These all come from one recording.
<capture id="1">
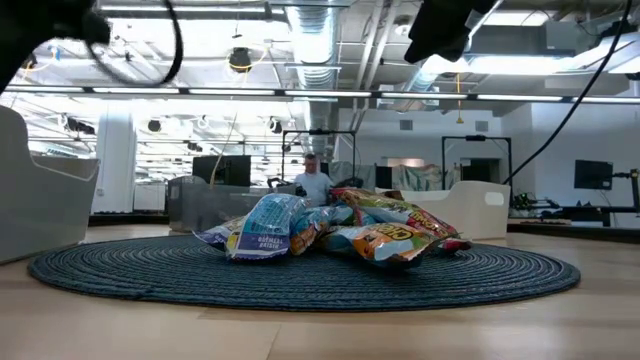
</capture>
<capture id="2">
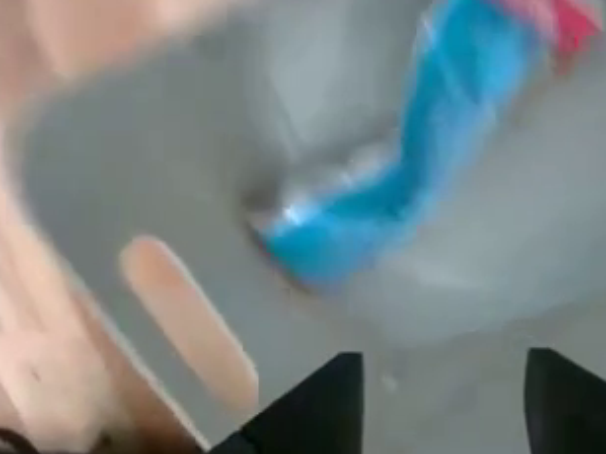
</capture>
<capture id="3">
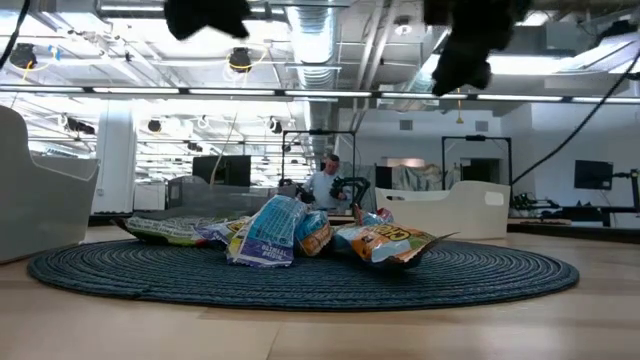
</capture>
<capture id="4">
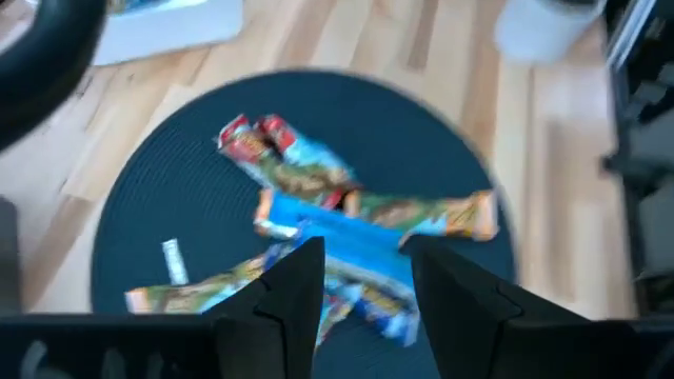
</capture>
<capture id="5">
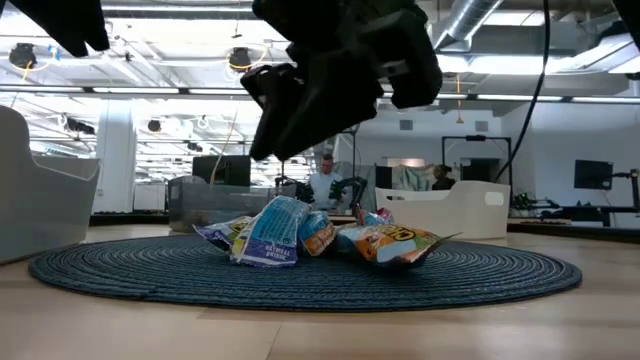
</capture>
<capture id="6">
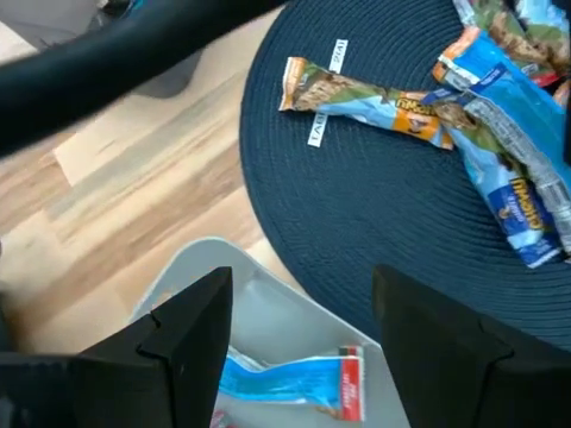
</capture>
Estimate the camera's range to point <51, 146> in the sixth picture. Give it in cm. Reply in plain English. The camera depth at point <51, 146> in the sixth picture is 32.7 cm.
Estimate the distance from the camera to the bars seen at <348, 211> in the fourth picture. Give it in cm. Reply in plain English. The bars seen at <348, 211> in the fourth picture sits 30.8 cm from the camera.
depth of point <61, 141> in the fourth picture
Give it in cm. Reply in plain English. From the look of it, point <61, 141> in the fourth picture is 32.7 cm from the camera.
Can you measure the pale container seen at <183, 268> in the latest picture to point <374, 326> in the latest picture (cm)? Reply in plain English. The segment joining the pale container seen at <183, 268> in the latest picture and point <374, 326> in the latest picture has a length of 13.3 cm.
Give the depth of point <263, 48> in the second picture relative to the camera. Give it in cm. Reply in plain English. Point <263, 48> in the second picture lies at roughly 20.1 cm from the camera.
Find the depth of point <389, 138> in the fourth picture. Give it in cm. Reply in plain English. Along the camera's viewing axis, point <389, 138> in the fourth picture is 36.3 cm out.
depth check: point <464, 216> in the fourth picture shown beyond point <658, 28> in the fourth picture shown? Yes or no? No.
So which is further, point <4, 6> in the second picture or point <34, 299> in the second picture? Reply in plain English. Of point <4, 6> in the second picture and point <34, 299> in the second picture, the one with the larger depth is point <34, 299> in the second picture.
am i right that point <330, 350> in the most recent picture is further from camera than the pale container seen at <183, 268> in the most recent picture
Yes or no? Yes.
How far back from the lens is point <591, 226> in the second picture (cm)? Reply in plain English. The distance between the lens and point <591, 226> in the second picture is 19.0 cm.
